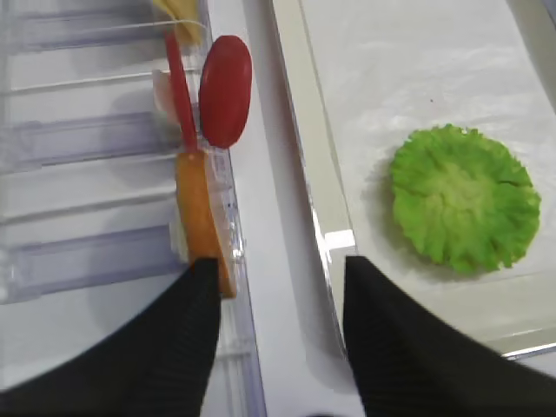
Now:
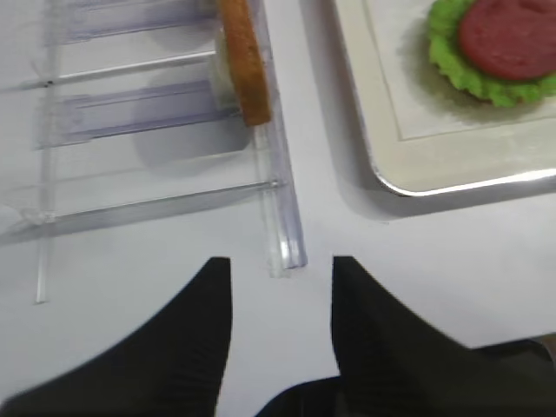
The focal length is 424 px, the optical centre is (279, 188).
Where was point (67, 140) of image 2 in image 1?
[13, 294]
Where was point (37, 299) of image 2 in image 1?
out of view
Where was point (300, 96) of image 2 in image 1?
[265, 244]
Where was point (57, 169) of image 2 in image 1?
[3, 330]
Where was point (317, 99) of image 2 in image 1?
[283, 248]
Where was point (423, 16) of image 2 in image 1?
[386, 156]
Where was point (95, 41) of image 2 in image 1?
[46, 173]
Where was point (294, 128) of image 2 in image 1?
[258, 281]
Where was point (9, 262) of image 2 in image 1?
out of view
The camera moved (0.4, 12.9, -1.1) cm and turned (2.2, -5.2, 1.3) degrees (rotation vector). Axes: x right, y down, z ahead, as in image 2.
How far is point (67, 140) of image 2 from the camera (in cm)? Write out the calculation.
In image 1: (13, 294)
Lens distortion: small
Without the rotation = (13, 294) rotated by (-2.2, 5.2, -1.3) degrees = (64, 311)
Disparity in y = 311 − 140 = 171 px
Pixels from centre = 311 − 188 = 123 px
Depth = (focal length × move down − pixels from centre × move ahead) / disparity = (424 × 12.9 − 123 × (-1.1)) / 171 = (5469.6 − (-135.3)) / 171 = 5604.9 / 171 = 32.8 cm
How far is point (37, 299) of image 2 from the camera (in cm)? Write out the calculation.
In image 1: out of view, so can't triangulate
Estimated depth ≈ 28.9 cm
